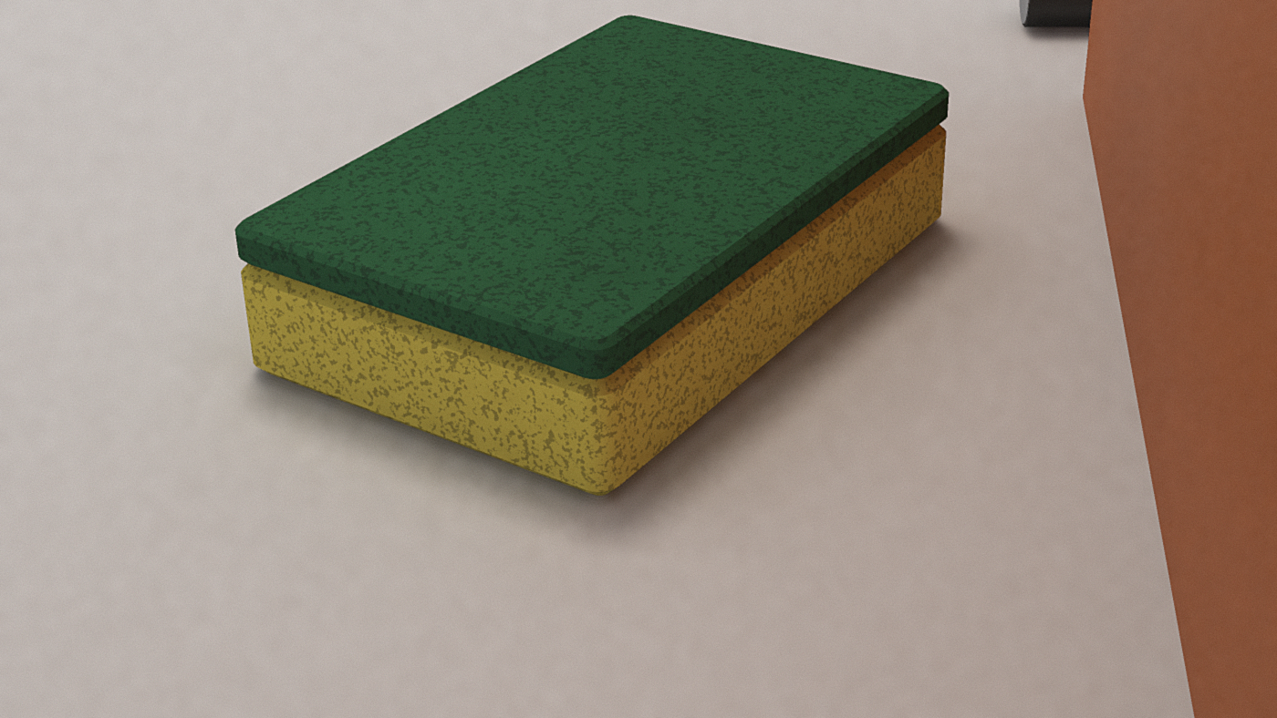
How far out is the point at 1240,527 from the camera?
0.666 ft

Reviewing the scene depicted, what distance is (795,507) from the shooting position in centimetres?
26.3

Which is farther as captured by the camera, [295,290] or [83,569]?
[295,290]

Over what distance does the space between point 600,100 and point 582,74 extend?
0.01 meters

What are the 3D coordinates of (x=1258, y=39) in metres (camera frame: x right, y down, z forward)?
(0.065, -0.034, 0.206)

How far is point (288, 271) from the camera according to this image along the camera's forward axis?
0.917 feet

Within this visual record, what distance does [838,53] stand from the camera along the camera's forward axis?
0.40 m

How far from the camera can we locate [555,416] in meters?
0.26

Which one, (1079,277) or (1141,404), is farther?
(1079,277)

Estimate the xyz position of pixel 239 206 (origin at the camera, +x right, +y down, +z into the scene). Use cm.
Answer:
(-7.1, -2.7, 34.6)

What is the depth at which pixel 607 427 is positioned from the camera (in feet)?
0.85

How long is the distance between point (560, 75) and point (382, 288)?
75mm

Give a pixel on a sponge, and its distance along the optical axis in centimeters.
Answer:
[594, 243], 27.6 centimeters

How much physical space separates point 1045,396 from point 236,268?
134 millimetres

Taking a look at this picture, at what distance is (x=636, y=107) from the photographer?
31.8cm

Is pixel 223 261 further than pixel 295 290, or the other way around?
pixel 223 261

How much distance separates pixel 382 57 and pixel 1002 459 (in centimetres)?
18.6

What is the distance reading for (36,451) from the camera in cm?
27.9
